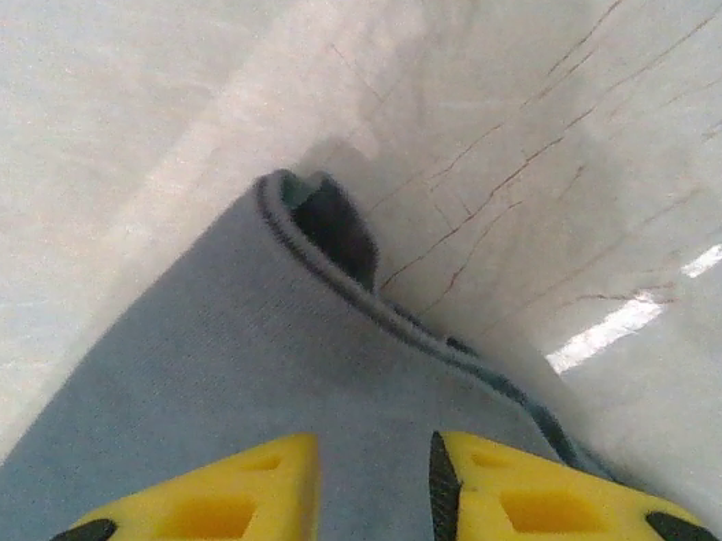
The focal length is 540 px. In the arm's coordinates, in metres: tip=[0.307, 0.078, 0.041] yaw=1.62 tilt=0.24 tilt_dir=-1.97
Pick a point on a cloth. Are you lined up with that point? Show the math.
Cloth: pixel (128, 428)
Spot straight below the gripper: (395, 393)
Error right in the picture ≈ -0.065 m
Error up in the picture ≈ -0.018 m
Picture right, in the arm's axes = (cos(yaw), sin(yaw)) = (cos(1.62), sin(1.62)) = (-0.049, 0.999)
Picture up, in the arm's axes = (-sin(yaw), cos(yaw)) = (-0.999, -0.049)
Move = error right × picture right + error up × picture up = -0.065 × (-0.049, 0.999) + (-0.018) × (-0.999, -0.049) = (0.021, -0.064) m
Target = tip + move = (0.307, 0.078) + (0.021, -0.064) = (0.328, 0.014) m
Length of the move = √(0.021² + (-0.064)²) = 0.067 m
Lined up (within 0.02 m)? 0.067 ≥ 0.02, so no
